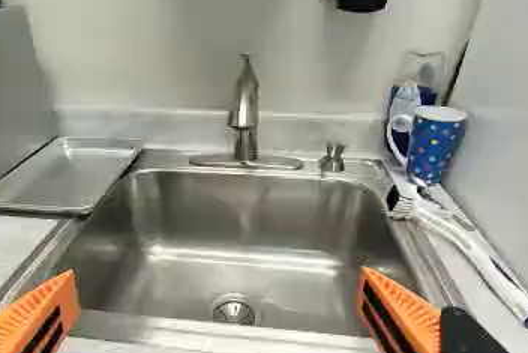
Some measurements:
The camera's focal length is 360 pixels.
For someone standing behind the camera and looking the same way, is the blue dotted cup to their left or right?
right
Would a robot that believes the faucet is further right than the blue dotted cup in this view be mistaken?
yes
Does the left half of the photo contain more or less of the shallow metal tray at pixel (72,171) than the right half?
more
